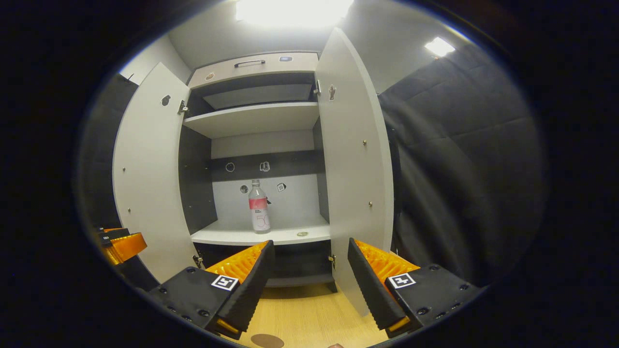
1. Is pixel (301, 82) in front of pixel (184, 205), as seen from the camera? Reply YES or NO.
NO.
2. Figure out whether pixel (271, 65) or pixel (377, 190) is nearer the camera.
Pixel (377, 190).
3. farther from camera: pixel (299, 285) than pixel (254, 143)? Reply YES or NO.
NO.
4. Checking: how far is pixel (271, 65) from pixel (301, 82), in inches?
Approximately 5.3 in.
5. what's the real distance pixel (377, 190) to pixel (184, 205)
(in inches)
Approximately 21.4 in.
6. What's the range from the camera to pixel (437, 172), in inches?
Approximately 26.5 in.
